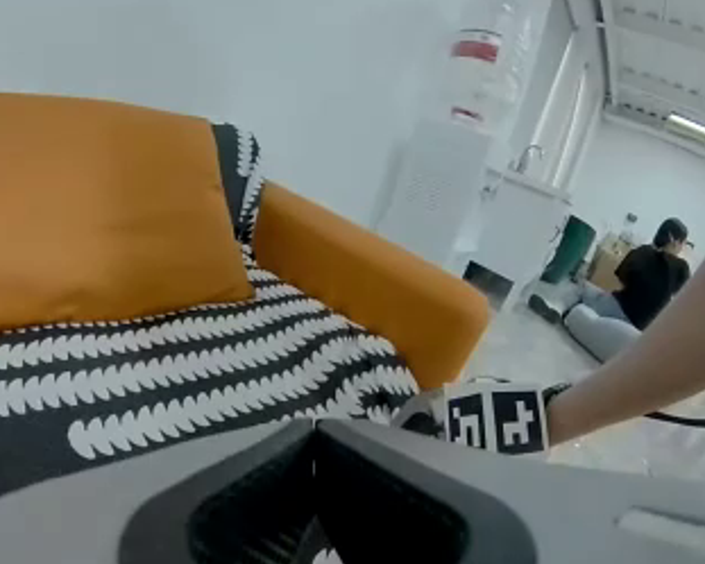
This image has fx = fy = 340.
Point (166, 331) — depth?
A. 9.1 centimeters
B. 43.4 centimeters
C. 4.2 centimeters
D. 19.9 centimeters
B
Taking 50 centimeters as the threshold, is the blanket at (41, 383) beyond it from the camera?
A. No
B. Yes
A
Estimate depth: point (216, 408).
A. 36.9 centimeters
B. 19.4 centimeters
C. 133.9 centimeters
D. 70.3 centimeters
A
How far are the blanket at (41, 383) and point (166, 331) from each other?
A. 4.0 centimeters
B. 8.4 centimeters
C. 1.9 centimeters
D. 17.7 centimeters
D
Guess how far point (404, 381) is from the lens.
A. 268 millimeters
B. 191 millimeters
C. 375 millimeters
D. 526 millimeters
D
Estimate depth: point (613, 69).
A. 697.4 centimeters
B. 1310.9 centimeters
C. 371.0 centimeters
C
